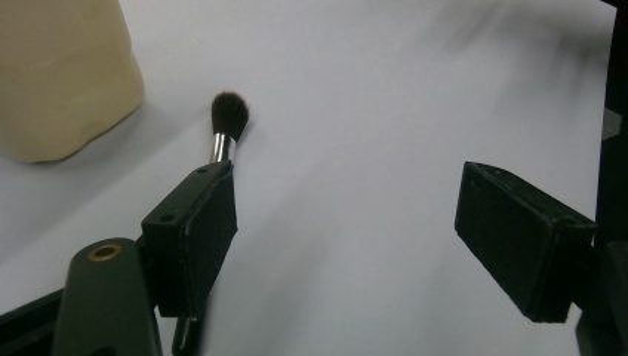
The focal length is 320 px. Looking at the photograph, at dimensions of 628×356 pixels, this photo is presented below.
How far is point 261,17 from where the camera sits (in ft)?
0.972

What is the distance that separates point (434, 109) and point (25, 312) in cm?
26.8

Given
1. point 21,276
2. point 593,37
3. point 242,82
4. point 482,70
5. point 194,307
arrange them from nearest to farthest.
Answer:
point 194,307 < point 21,276 < point 242,82 < point 482,70 < point 593,37

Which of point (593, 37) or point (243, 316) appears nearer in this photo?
point (243, 316)

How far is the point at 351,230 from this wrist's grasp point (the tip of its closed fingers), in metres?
0.084

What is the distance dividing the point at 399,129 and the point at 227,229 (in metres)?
0.182

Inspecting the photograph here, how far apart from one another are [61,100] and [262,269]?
131 millimetres

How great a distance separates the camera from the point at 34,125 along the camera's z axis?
0.503ft

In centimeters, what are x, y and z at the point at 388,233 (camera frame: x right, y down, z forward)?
(4.6, 3.4, 19.4)

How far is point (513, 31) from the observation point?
1.160 ft

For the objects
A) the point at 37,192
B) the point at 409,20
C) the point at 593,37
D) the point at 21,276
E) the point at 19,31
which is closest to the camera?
the point at 19,31

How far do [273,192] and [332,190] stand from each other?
0.037 metres

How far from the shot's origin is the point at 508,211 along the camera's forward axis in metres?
0.080

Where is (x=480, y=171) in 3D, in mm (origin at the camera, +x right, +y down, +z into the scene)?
(48, -2, 92)

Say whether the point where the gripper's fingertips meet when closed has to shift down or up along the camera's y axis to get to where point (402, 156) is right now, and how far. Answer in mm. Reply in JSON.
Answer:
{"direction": "up", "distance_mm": 22}

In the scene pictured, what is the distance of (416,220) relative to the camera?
0.666 feet

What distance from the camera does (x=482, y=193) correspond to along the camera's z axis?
9.0 centimetres

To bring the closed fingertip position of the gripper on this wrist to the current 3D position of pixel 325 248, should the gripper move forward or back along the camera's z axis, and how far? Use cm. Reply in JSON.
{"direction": "forward", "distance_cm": 7.0}

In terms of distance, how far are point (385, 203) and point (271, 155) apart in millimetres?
81

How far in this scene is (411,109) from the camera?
0.259 metres

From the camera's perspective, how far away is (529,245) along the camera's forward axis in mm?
73

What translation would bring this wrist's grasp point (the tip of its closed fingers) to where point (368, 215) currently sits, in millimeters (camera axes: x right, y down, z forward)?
(24, 17, 86)

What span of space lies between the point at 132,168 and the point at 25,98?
60mm

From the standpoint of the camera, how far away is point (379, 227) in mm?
195

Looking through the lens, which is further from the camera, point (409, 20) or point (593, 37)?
point (593, 37)

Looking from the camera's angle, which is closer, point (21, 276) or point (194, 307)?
point (194, 307)

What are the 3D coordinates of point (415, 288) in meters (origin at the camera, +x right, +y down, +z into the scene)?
(0.057, 0.062, 0.178)
